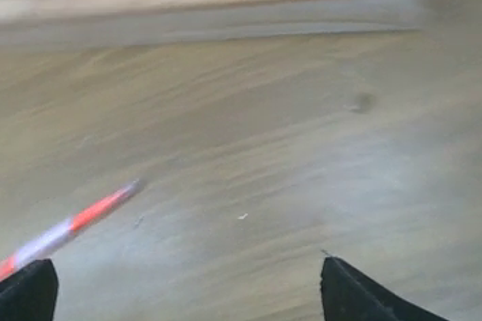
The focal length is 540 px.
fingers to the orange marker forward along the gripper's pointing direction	5.5 in
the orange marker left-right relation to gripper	left
